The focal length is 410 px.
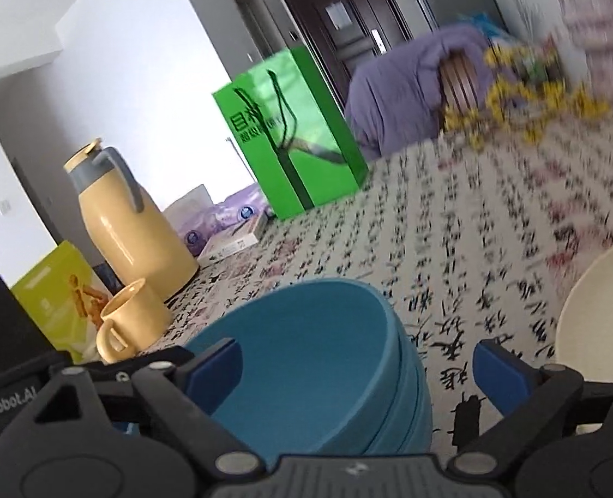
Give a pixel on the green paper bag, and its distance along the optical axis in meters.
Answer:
[298,139], 0.684 meters

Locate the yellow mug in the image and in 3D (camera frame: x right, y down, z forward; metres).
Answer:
[131,324], at (-0.265, 0.112, 0.564)

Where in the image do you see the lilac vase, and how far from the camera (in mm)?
(603,19), 404 mm

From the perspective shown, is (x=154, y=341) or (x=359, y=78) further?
(x=359, y=78)

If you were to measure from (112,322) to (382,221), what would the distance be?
42.3 cm

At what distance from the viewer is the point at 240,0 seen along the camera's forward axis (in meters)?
3.51

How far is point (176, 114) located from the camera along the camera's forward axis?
119.45 inches

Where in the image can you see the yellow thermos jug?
[131,232]

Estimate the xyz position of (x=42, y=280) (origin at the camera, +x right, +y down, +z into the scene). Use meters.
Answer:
(-0.487, 0.055, 0.626)

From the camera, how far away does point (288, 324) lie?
0.24 m

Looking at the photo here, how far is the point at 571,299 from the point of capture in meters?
0.20

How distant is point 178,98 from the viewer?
2.96m

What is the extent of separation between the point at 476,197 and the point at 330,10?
15.885 feet

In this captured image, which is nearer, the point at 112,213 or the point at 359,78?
the point at 112,213

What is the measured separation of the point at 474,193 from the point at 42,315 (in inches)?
27.75

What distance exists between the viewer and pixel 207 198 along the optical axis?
2.855ft

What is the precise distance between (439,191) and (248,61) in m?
3.11

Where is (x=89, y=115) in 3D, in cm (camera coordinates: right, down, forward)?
(-205.4, -121.0, 324.0)

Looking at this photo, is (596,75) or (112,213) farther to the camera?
(112,213)

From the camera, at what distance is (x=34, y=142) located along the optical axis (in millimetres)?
3556

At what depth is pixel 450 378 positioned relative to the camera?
0.842 ft
